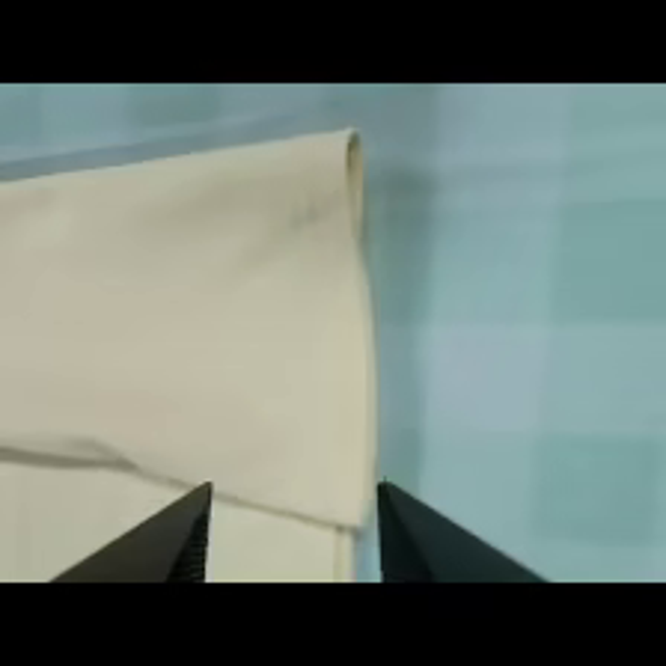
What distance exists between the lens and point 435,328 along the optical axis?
241mm

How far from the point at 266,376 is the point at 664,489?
142 mm

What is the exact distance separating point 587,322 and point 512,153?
6.0cm

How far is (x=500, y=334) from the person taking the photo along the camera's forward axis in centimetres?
23.3

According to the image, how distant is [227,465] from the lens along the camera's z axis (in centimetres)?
27.2

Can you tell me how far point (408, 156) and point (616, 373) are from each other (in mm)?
100

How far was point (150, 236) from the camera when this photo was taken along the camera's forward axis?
26.9 cm

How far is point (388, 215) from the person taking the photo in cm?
23.9

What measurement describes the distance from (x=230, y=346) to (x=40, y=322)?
0.289ft

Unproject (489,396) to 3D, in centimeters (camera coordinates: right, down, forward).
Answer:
(7.0, 0.9, 23.8)

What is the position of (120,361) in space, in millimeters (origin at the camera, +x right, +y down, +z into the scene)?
(-70, -4, 282)

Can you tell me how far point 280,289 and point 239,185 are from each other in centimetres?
4.1

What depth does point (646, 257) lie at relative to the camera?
214mm

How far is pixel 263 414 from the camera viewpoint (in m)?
0.265

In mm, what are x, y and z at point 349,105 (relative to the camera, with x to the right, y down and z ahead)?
(21, -92, 236)

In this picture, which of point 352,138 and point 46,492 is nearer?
point 352,138

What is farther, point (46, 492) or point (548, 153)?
point (46, 492)

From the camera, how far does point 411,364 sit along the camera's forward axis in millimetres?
245

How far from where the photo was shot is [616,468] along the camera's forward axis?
22.7 centimetres

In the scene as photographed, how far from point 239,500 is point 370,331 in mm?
87
